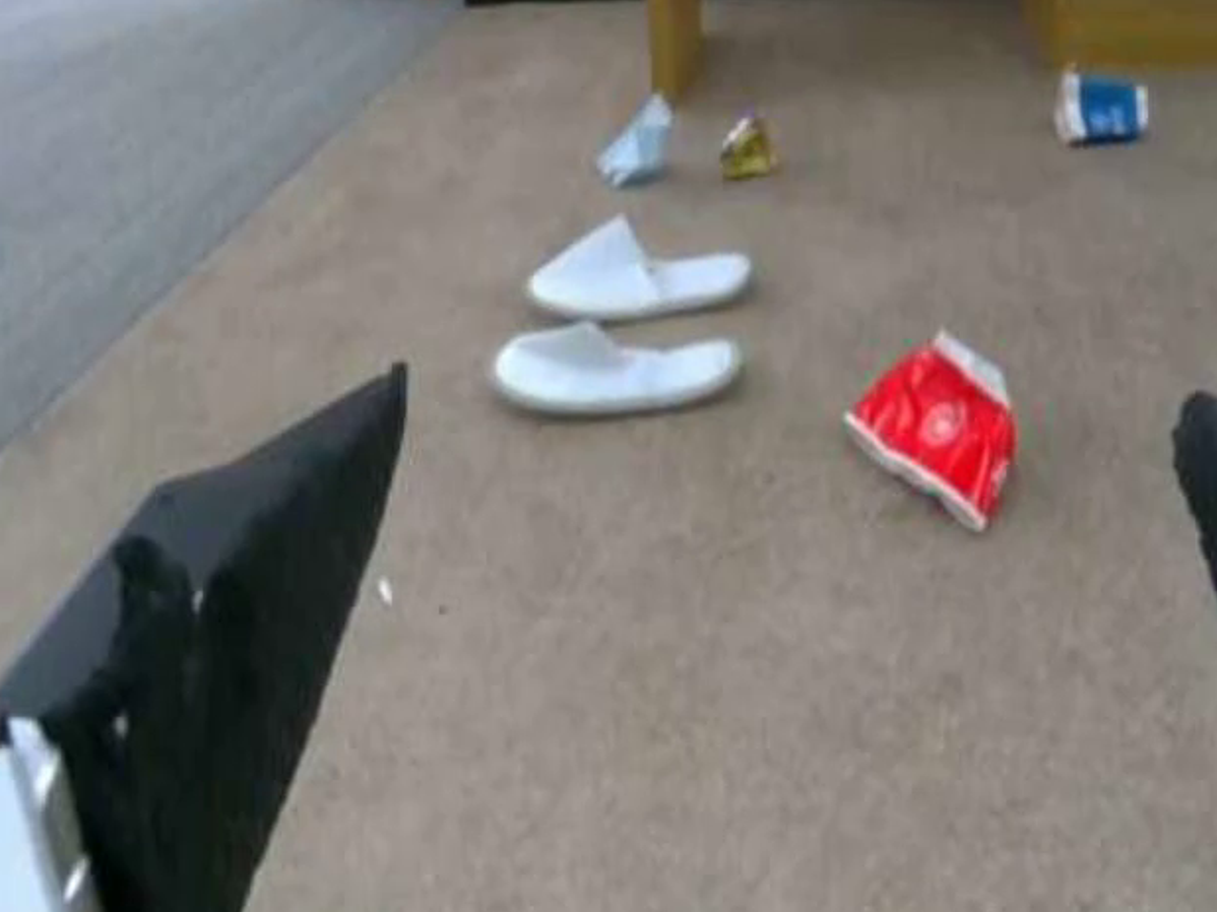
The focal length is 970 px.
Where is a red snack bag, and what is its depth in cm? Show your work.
Location: (936, 424)
Edges: (883, 375), (1009, 467)
Span in the image = sqrt((1009 - 883)**2 + (467 - 375)**2) = 156 px
True span ~ 13.0 cm
Distance = focal length * true span / span in the image = 970 * 13.0 / 156 = 80.8 cm
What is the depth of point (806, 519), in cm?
81.6
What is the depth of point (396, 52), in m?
1.941
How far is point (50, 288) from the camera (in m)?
1.248
